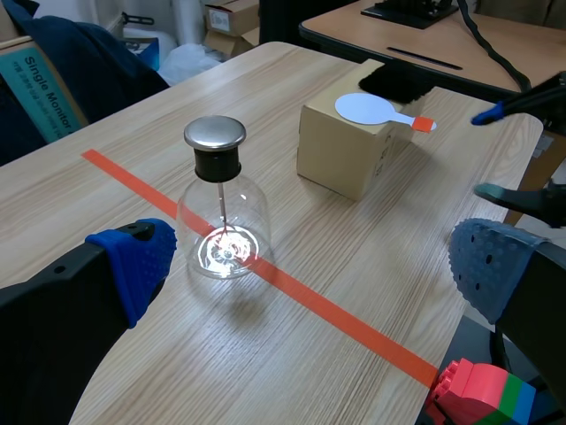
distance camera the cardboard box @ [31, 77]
Maybe 20.9 inches.
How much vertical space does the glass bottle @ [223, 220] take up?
I'd say 6.0 inches.
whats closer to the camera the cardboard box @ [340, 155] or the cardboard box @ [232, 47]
It's the cardboard box @ [340, 155].
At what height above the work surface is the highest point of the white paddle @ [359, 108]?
It reaches 4.0 inches.
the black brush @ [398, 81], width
Somewhere near 2.9 inches.
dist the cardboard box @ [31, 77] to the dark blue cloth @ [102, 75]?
It comes to 4.1 inches.
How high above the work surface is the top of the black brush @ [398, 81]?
It reaches 4.7 inches.
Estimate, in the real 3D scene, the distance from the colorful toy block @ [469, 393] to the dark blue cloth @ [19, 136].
Best guess: 25.7 inches.
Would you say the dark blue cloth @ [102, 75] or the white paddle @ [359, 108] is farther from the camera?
Farther: the dark blue cloth
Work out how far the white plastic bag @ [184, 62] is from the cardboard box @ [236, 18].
Around 16.0 inches, point to point.
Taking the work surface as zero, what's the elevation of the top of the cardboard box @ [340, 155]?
It reaches 4.0 inches.
